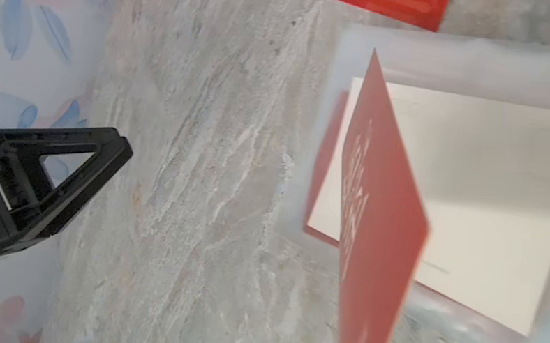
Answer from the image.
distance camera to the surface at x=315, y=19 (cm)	38.6
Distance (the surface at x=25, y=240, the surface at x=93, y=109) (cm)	41.9
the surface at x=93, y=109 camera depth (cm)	69.7
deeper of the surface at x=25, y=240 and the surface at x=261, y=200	surface at x=261, y=200
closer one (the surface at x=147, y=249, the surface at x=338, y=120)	surface at x=338, y=120
